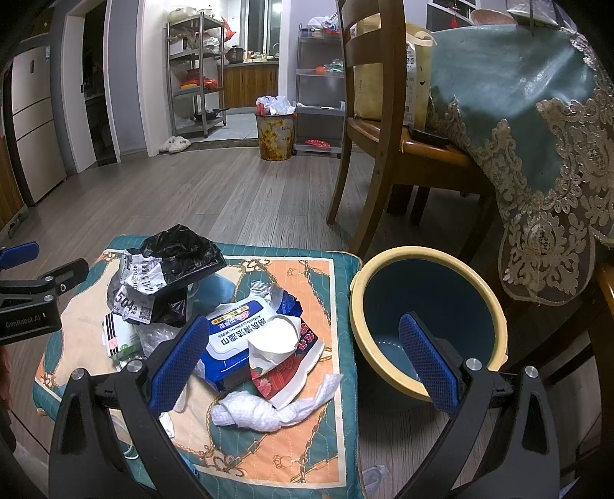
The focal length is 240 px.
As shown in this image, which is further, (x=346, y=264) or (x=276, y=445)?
(x=346, y=264)

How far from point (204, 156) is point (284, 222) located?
40.37 inches

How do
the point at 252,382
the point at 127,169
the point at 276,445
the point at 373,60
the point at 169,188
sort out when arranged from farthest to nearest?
the point at 127,169 > the point at 169,188 > the point at 373,60 > the point at 252,382 > the point at 276,445

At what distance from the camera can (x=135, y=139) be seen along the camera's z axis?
1455 mm

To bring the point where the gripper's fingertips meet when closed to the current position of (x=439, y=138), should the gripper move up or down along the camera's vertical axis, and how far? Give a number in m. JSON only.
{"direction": "up", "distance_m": 0.259}

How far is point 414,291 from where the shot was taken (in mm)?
417

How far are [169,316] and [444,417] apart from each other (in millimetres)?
572

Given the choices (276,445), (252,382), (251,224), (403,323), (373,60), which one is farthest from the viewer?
(251,224)

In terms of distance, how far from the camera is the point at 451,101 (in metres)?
0.36

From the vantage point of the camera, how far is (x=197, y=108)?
2.14 metres

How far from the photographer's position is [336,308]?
1.053 ft

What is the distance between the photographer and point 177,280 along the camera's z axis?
20.9 cm

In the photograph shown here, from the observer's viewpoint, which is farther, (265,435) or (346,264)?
(346,264)

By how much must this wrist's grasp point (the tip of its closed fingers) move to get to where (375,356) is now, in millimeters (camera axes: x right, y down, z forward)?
(78, 80, 108)

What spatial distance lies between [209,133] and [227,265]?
220.8cm

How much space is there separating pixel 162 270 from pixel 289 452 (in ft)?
0.77

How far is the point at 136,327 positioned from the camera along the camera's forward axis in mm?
203

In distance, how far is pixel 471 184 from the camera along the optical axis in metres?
0.41

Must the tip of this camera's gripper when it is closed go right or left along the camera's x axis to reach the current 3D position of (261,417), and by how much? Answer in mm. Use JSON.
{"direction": "left", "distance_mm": 43}

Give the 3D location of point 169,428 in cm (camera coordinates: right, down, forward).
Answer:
(-15.4, 20.1, 17.8)

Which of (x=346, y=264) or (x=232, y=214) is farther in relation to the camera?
(x=232, y=214)

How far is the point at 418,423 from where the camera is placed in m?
0.36

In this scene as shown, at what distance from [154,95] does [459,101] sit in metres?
2.12

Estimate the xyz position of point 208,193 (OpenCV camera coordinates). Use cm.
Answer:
(-46.1, -28.2, 105.0)

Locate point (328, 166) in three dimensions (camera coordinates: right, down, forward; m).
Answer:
(0.139, -0.499, 1.323)

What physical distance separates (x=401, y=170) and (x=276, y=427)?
0.46 metres

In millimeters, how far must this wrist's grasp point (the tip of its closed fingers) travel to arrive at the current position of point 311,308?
198
